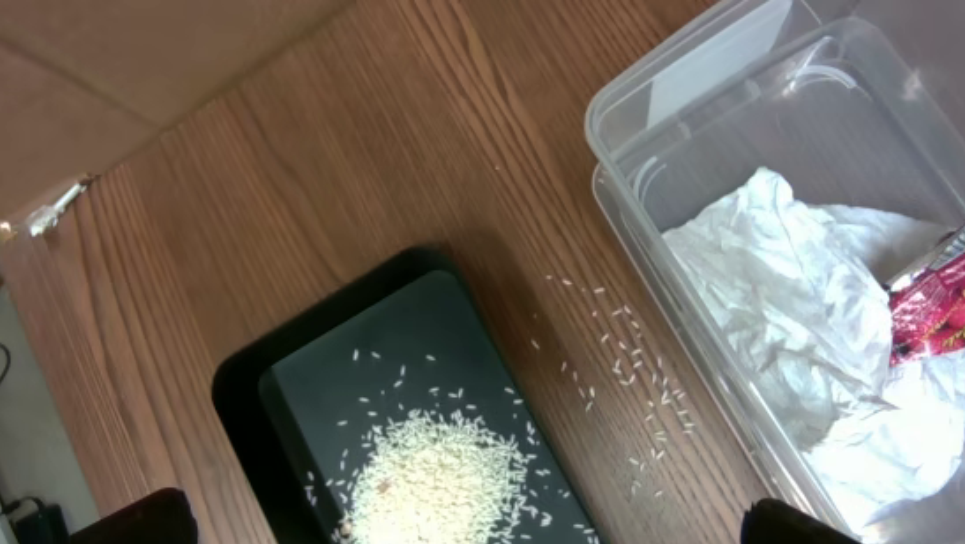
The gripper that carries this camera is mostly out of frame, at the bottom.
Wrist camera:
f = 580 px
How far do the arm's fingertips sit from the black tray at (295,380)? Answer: 33.7 cm.
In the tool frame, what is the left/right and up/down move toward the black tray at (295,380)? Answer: Left: 12.5 cm and down: 14.7 cm.
